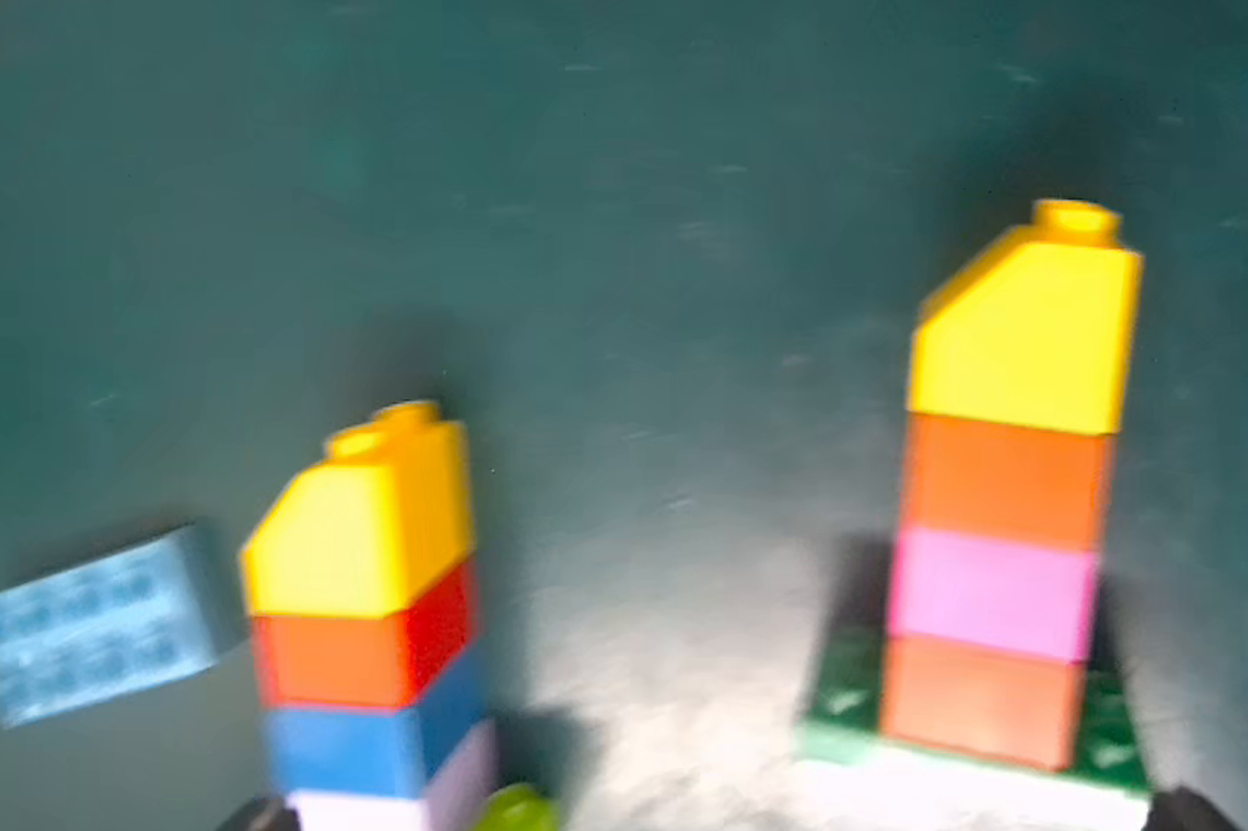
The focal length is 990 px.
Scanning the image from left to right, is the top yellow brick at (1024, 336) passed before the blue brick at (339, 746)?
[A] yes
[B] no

[B] no

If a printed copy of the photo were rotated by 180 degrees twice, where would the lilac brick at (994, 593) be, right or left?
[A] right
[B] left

[A] right

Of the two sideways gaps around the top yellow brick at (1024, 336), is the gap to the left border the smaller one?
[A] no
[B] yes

[A] no

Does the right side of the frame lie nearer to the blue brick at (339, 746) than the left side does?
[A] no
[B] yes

[A] no

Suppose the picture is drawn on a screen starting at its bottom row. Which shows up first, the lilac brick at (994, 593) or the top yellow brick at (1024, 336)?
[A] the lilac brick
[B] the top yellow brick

[A] the lilac brick

